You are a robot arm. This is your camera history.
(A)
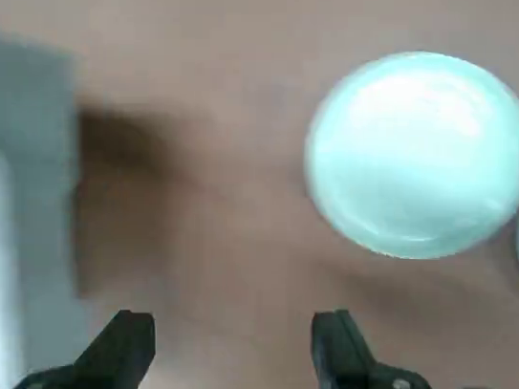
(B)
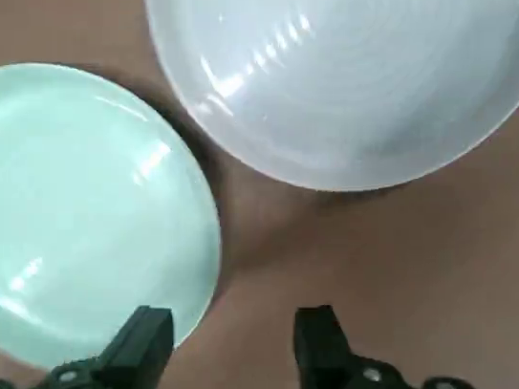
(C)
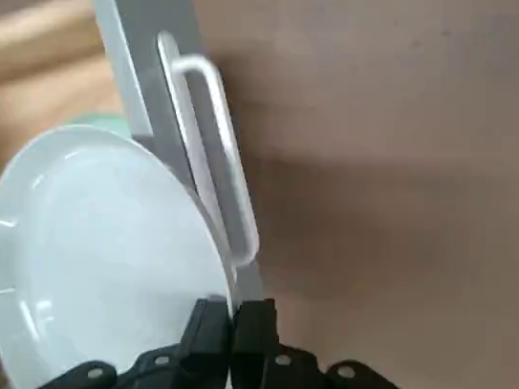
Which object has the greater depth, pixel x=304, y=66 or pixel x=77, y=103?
Measured from the camera, the farther of pixel x=304, y=66 and pixel x=77, y=103 is pixel x=304, y=66.
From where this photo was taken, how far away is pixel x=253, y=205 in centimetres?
Pixel x=253, y=205 appears at a camera distance of 56.2 cm.
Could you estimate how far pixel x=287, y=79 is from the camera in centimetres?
The z-distance from the camera to pixel x=287, y=79 is 50.2 cm.
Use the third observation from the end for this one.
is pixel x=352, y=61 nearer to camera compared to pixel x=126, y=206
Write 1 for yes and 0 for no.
1
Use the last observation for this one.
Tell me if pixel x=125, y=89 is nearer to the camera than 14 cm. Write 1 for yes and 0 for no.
0
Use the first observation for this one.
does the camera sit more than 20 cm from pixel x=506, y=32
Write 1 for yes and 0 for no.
1
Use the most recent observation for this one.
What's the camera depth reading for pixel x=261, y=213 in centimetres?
From the lens, pixel x=261, y=213 is about 56.3 cm away.
